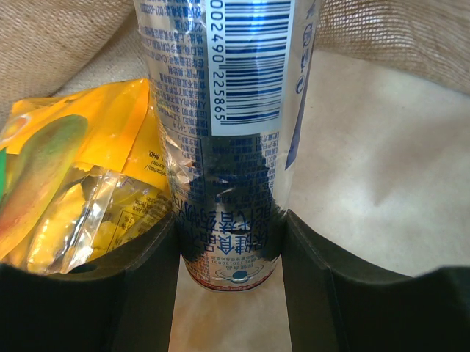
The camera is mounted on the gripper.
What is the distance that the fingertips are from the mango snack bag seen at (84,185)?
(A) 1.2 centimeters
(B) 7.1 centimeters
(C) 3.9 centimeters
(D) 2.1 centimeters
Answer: B
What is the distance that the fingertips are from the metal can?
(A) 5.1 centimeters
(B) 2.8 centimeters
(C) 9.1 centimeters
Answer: C
